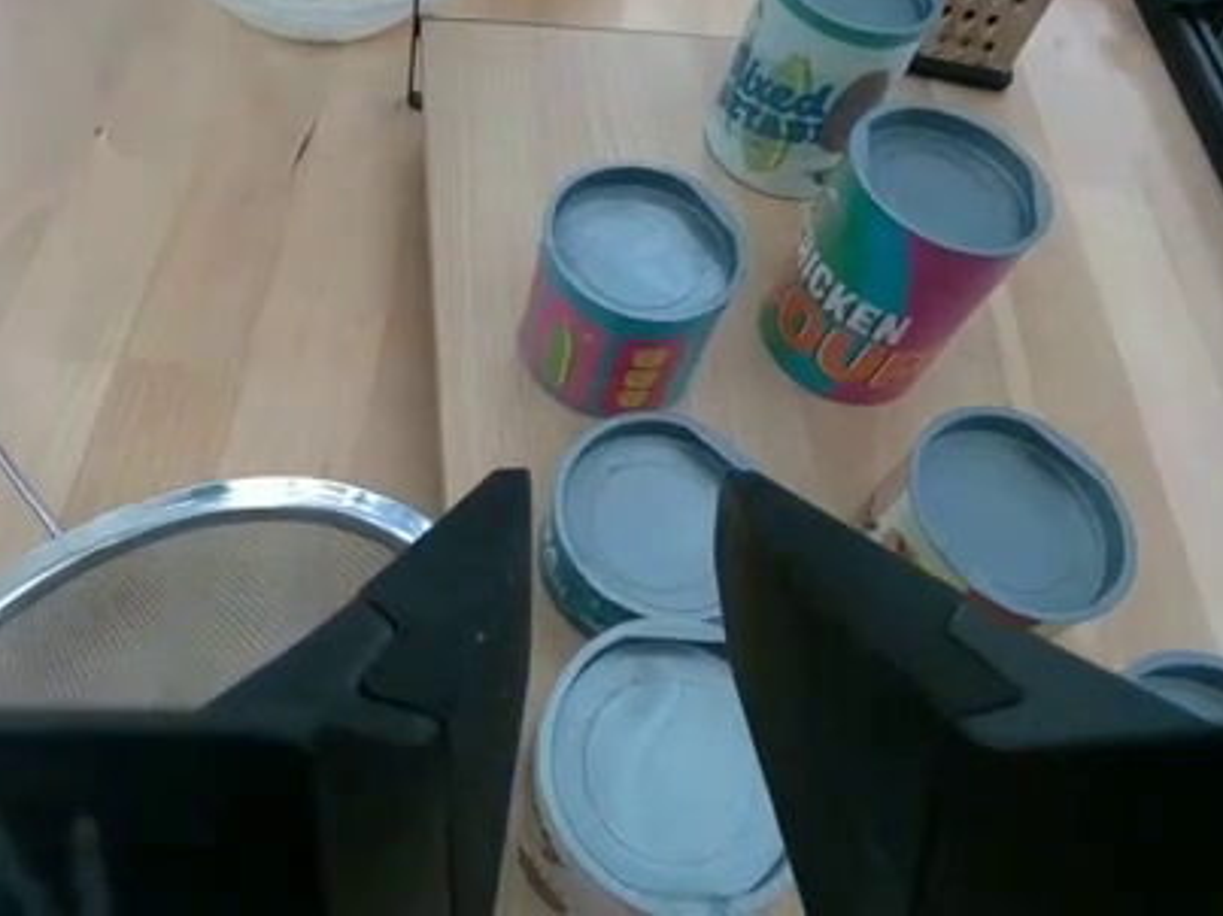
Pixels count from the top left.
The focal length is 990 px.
From this photo, how wide is the can at (641,253)? Roughly is fine. Answer: 58 mm
The can at (641,253) — real length? Roughly is fine. Answer: 84 mm
How far is the strainer at (177,592) from me, looking through this camera? Roughly is fine. Answer: 302 mm
